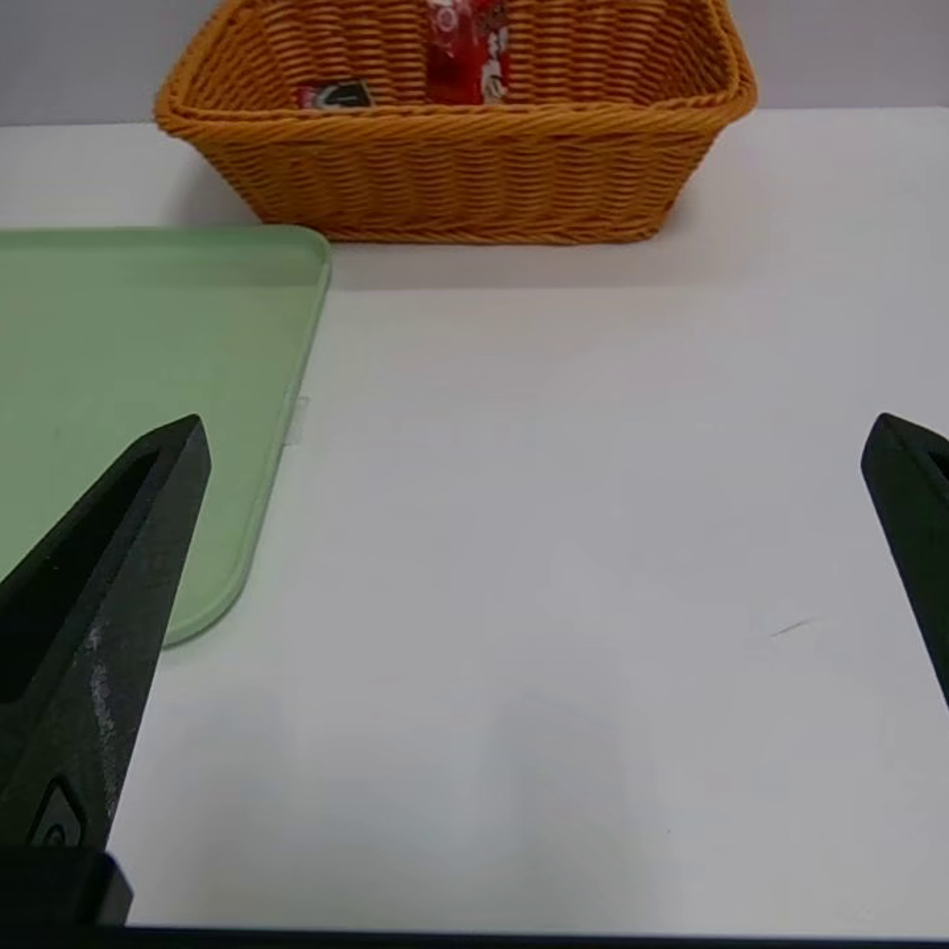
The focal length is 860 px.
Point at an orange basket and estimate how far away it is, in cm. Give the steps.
Location: (560, 166)
Edge pixels: (158, 121), (732, 121)
Size in the image = 732 - 158 = 574 px
Actual size ≈ 26.8 cm
Depth = focal length * actual size / size in the image = 860 * 26.8 / 574 = 40.2 cm
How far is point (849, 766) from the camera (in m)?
0.259
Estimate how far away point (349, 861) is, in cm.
24.7
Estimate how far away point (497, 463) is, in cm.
35.7
